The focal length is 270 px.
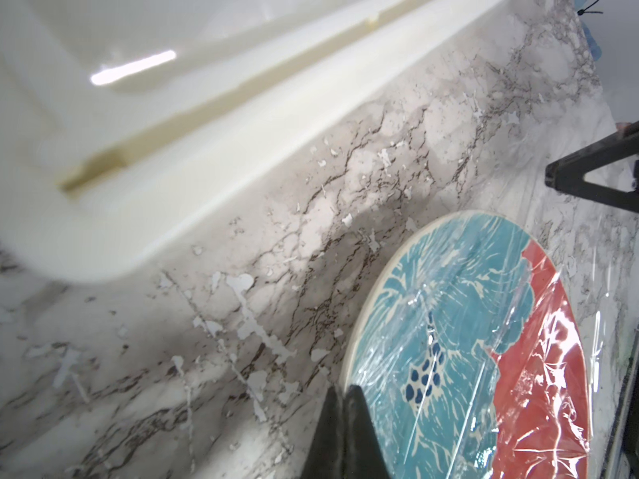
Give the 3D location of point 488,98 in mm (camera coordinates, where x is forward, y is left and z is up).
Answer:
(229, -150, 117)

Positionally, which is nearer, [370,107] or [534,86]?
[370,107]

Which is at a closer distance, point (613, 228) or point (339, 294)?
point (339, 294)

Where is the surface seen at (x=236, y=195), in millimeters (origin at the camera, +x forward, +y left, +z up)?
(124, 36, 18)

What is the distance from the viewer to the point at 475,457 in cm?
15.6

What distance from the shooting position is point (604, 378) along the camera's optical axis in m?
0.267

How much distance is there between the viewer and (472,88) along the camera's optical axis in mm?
221

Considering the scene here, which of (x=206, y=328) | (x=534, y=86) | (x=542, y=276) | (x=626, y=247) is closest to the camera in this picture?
(x=206, y=328)

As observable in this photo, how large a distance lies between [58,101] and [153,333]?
0.083 meters

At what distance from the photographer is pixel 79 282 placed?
0.318 feet

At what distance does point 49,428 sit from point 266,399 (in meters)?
0.068

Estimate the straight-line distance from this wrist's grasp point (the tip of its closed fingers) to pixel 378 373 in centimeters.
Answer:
4.5

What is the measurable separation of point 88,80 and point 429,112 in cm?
18.8

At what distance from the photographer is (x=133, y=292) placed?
10.3 cm

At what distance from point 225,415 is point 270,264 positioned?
0.196ft

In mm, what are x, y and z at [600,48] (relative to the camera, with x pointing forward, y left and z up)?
(411, -459, 294)

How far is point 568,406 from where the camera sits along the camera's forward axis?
0.181 m

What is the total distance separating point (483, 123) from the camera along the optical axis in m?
0.221

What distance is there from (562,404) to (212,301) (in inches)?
9.71

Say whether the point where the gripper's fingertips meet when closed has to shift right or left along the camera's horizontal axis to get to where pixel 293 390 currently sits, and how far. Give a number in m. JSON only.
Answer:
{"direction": "left", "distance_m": 0.019}

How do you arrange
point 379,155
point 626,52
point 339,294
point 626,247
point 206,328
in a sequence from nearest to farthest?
point 206,328
point 339,294
point 379,155
point 626,247
point 626,52

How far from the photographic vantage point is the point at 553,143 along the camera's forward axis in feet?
0.915

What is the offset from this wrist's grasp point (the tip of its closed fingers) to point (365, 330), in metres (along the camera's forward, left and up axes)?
(0.025, -0.014, 0.014)

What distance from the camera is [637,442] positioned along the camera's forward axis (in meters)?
0.259

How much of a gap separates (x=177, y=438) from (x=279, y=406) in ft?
0.127

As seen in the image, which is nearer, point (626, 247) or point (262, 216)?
point (262, 216)

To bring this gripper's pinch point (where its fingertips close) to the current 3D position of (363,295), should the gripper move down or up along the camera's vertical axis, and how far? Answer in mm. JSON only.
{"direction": "up", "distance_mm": 23}
